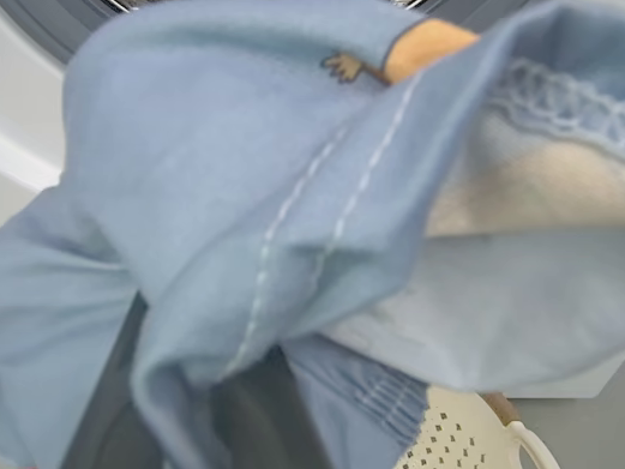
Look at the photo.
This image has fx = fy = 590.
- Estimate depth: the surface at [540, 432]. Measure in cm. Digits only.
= 53
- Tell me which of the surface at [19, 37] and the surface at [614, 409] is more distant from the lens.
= surface at [614, 409]
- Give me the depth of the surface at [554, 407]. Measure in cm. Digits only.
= 55
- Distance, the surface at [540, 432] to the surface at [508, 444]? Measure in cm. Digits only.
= 16
